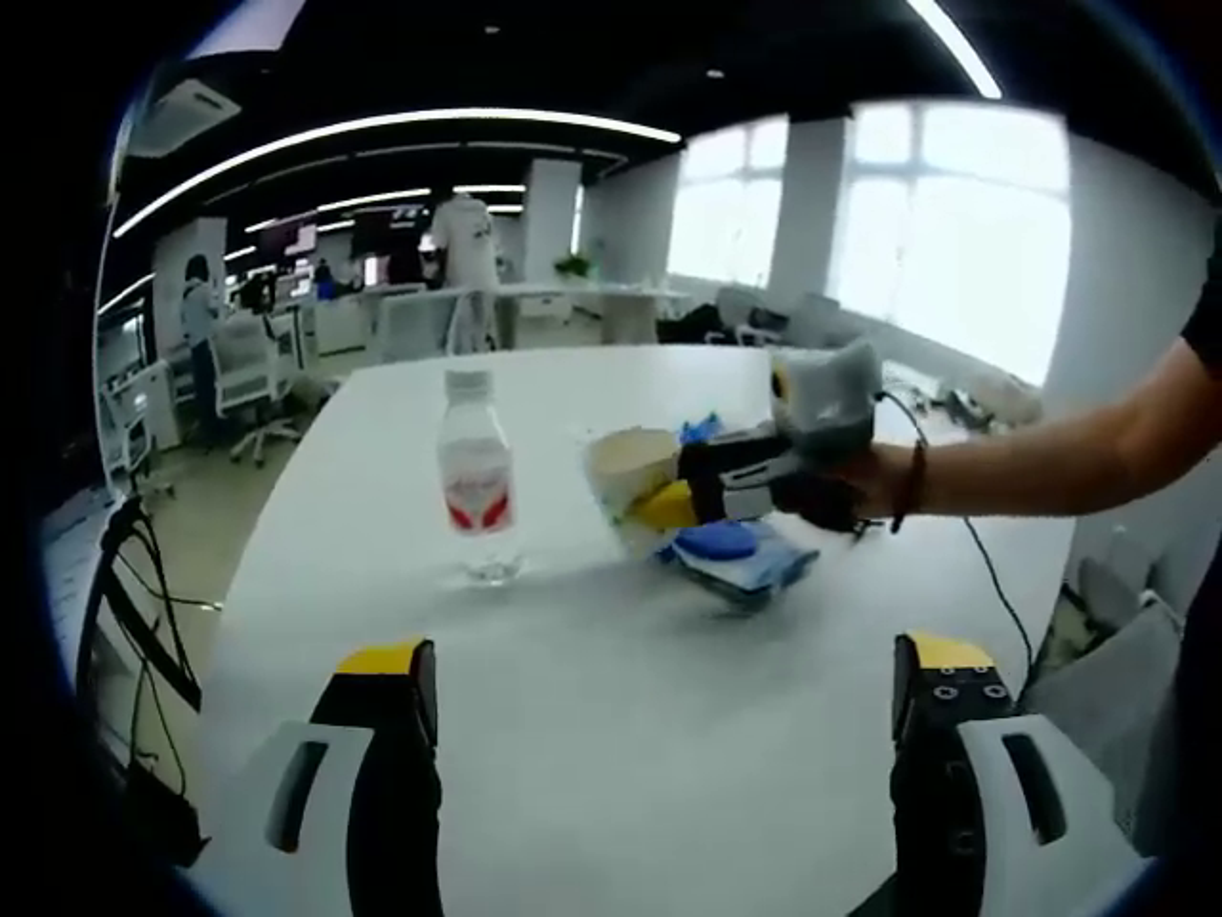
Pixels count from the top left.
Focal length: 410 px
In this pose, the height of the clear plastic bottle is 6.7 inches.
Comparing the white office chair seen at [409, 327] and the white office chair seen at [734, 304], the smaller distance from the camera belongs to the white office chair seen at [409, 327].
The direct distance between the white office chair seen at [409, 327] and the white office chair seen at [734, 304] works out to 94.9 inches.
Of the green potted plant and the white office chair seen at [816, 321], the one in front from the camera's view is the white office chair.
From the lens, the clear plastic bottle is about 9.9 inches away.
